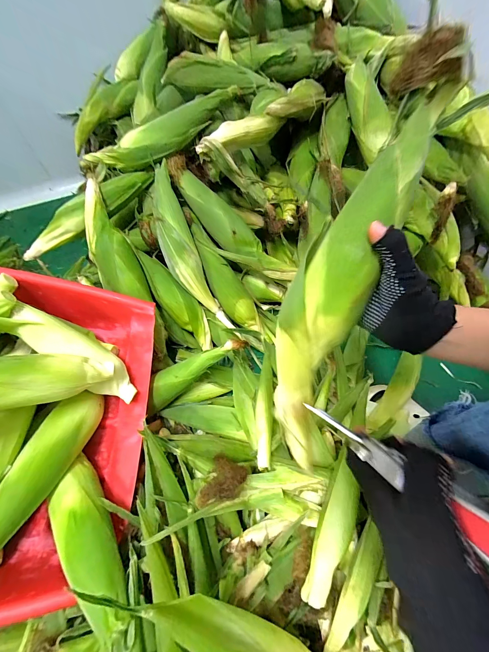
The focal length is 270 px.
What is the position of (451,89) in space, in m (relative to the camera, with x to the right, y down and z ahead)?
(0.176, -0.201, 0.232)

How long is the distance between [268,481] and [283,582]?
10.2 centimetres

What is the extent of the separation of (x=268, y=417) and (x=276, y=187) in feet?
1.514

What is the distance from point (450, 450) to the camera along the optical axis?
0.287m

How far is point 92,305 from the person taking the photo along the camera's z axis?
19.14 inches

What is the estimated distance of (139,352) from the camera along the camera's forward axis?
48.3cm

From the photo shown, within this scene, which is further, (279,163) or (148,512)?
(279,163)

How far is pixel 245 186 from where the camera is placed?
21.02 inches

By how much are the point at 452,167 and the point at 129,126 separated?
781 millimetres

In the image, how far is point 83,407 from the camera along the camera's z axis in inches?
16.33

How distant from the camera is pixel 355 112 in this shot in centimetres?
53.5

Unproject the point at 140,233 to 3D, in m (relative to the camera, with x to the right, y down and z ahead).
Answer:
(-0.214, -0.189, 0.562)

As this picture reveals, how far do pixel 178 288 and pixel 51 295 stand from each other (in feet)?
0.713

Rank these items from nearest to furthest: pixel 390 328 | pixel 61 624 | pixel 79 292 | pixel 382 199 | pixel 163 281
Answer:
pixel 382 199
pixel 390 328
pixel 61 624
pixel 79 292
pixel 163 281

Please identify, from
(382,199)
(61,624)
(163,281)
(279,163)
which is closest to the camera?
(382,199)

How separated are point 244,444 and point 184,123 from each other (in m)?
0.606

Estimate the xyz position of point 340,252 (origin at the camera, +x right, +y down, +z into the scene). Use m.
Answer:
(0.091, -0.070, 0.261)

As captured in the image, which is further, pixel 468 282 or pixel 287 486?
pixel 468 282

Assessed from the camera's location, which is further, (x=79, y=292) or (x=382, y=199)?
(x=79, y=292)

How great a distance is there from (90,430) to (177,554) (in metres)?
0.211

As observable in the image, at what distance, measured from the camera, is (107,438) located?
17.18 inches

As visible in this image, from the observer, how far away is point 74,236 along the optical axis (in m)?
0.527

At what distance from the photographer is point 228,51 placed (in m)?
0.630
